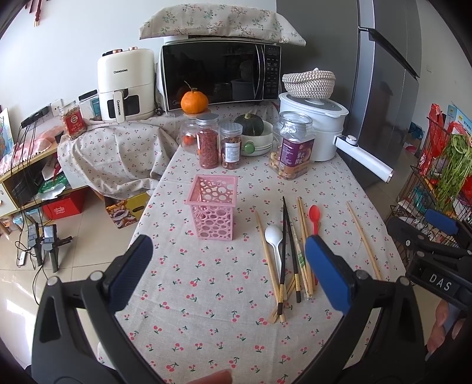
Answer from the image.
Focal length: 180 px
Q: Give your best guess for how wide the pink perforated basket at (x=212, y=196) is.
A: 2.7 inches
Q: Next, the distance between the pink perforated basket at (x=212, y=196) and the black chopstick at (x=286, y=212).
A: 6.4 inches
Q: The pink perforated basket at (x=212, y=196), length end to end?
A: 4.7 inches
